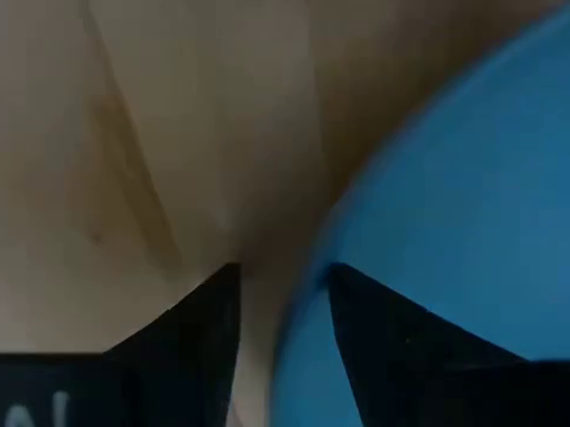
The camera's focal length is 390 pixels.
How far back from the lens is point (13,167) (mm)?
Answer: 80mm.
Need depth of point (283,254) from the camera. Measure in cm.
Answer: It's roughly 11.2cm from the lens.
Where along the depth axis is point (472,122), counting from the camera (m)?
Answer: About 0.104m.
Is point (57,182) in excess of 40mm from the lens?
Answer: Yes
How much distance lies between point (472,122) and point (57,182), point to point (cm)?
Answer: roughly 10.4cm
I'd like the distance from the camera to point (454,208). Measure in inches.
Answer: 4.5in or so.
